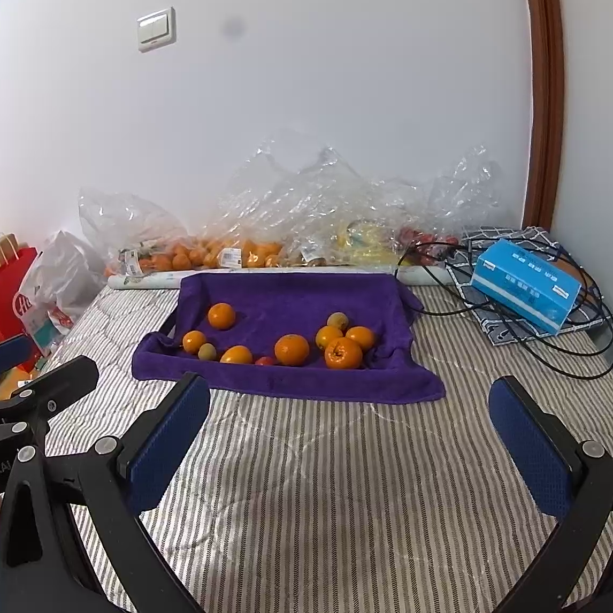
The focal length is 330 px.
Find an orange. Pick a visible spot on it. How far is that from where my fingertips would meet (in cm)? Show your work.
Where the fingertips would meet: at (352, 373), depth ≈ 12.9 cm
Orange: at (291, 348), depth ≈ 38.7 cm
Forward = object depth − fingertip depth = 38.7 − 12.9 = 25.8 cm
Right of the fingertips ≈ -7.2 cm
Down from the fingertips ≈ 4.3 cm
Distance = √(forward² + right² + down²) = √(25.8² + (-7.2)² + 4.3²) = 27.1 cm
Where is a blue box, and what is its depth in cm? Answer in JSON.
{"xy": [511, 276], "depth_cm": 42.5}
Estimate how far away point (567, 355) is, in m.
0.384
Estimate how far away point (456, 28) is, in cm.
48.1
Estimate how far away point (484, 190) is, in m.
0.610
